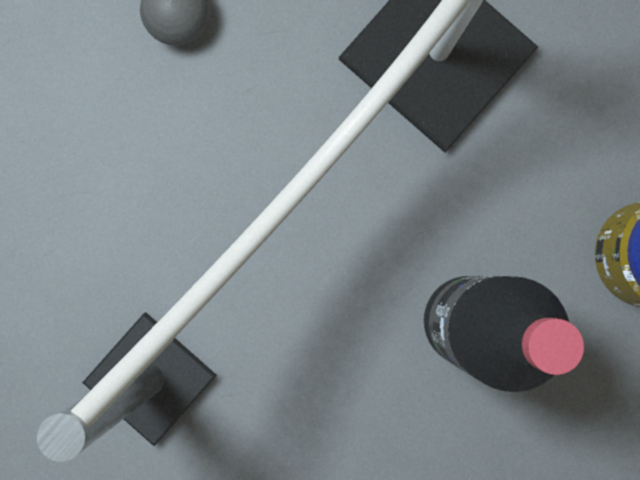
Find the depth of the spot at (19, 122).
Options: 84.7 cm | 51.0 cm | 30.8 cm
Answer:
84.7 cm
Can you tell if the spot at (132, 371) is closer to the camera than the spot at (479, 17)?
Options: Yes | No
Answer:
Yes
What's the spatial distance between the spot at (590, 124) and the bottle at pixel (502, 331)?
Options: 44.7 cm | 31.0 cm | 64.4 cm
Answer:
31.0 cm
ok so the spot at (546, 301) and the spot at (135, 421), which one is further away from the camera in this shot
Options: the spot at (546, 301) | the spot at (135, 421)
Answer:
the spot at (135, 421)
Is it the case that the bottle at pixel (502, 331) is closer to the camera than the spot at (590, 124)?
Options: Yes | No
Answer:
Yes
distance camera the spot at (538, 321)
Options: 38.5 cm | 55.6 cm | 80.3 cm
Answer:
55.6 cm
